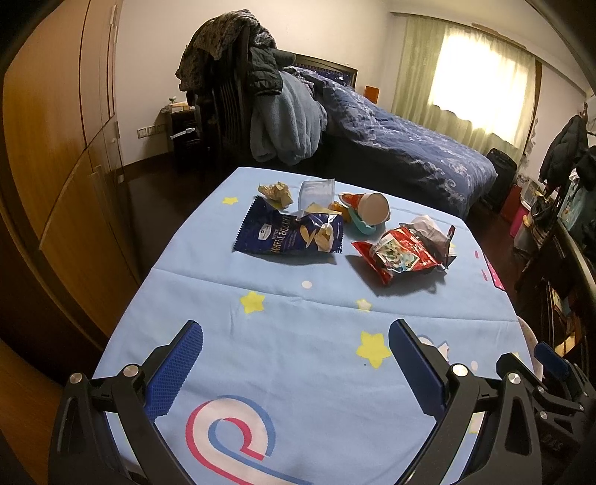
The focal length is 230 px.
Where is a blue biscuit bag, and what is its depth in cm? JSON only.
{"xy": [291, 233], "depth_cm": 28.7}
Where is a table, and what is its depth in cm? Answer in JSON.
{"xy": [261, 358], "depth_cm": 18.8}
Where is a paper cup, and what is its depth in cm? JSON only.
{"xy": [369, 207], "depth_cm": 32.7}
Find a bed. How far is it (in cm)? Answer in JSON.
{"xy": [410, 142], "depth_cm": 74.4}
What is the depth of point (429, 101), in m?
2.26
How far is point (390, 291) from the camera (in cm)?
26.5
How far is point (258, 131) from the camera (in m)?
0.69
